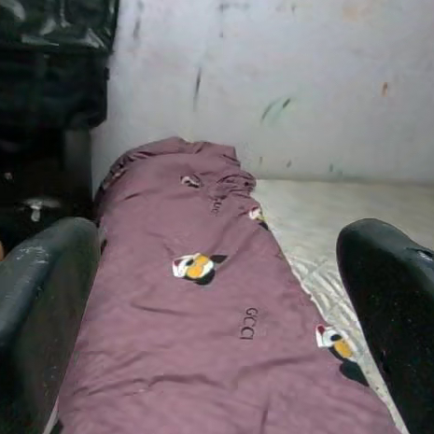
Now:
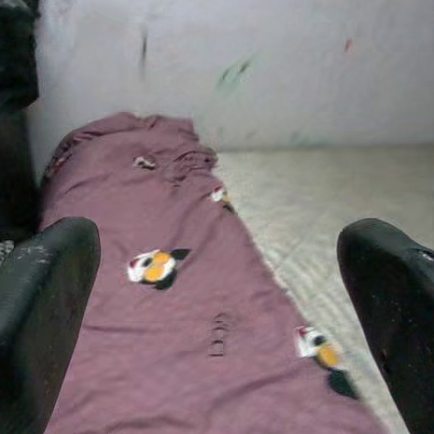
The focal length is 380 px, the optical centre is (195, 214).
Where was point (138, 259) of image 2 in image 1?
[182, 260]
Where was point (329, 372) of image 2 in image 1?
[342, 362]
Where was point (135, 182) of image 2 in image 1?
[182, 197]
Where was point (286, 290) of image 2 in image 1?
[310, 296]
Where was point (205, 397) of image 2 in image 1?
[235, 367]
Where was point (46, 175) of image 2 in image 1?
[102, 186]
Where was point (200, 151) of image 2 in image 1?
[240, 175]
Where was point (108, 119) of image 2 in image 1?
[161, 142]
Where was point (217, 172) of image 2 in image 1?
[256, 195]
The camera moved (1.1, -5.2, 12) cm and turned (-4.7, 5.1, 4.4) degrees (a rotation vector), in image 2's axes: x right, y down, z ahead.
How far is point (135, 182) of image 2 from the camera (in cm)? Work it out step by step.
Match in image 1: (182, 197)
Lens distortion: small
Corrected for the turn = (182, 197) rotated by (4.7, -5.1, -4.4) degrees = (145, 168)
Shift in y = 168 - 182 = -14 px
Pixels from centre = 168 - 214 = -46 px
Depth = (focal length * move down - pixels from centre * move ahead) / shift = (380 * (-5.2) - (-46) * 12) / (-14) = (-1976 - (-552)) / (-14) = -1424 / (-14) = 101.7 cm
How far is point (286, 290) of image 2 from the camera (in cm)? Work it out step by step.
Match in image 1: (310, 296)
Lens distortion: small
Corrected for the turn = (310, 296) rotated by (4.7, -5.1, -4.4) degrees = (277, 255)
Shift in y = 255 - 290 = -35 px
Pixels from centre = 255 - 214 = 41 px
Depth = (focal length * move down - pixels from centre * move ahead) / shift = (380 * (-5.2) - 41 * 12) / (-35) = (-1976 - 492) / (-35) = -2468 / (-35) = 70.5 cm
